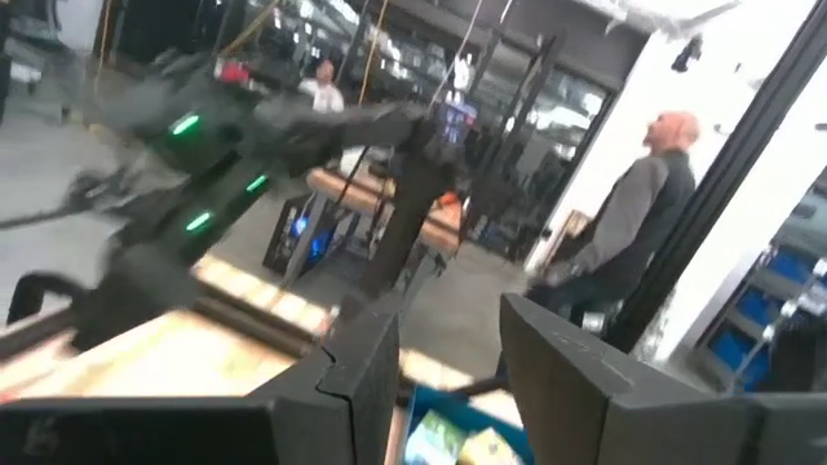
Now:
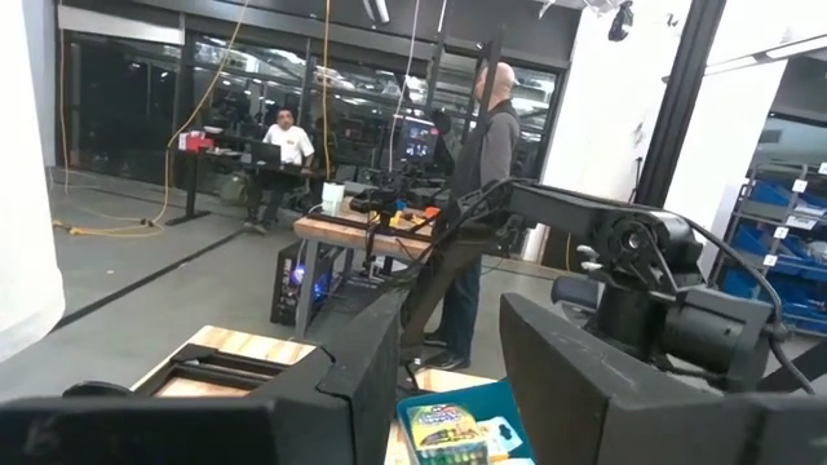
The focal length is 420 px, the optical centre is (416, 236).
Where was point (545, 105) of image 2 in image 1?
[587, 123]
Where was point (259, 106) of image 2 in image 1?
[302, 54]
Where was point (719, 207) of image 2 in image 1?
[735, 267]
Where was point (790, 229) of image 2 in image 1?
[798, 308]
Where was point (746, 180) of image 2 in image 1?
[768, 247]
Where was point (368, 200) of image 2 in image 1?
[388, 169]
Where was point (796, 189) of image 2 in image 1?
[817, 269]
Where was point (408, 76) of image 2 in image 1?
[458, 59]
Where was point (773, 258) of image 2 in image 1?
[772, 332]
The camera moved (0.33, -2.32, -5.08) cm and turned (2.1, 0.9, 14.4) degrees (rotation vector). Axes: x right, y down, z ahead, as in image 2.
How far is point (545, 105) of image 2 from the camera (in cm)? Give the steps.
Same point in image 1: (587, 123)
Lens distortion: small
Corrected for the turn = (587, 123) rotated by (-2.1, -0.9, -14.4) degrees = (547, 102)
Shift in y = 102 - 105 = -3 px, too small to triangulate
Depth by eye: about 473.9 cm
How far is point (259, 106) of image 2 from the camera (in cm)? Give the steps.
Same point in image 1: (302, 54)
Lens distortion: small
Corrected for the turn = (302, 54) rotated by (-2.1, -0.9, -14.4) degrees = (257, 105)
Shift in x = 257 - 259 = -2 px, too small to triangulate
Depth by eye: about 460.9 cm
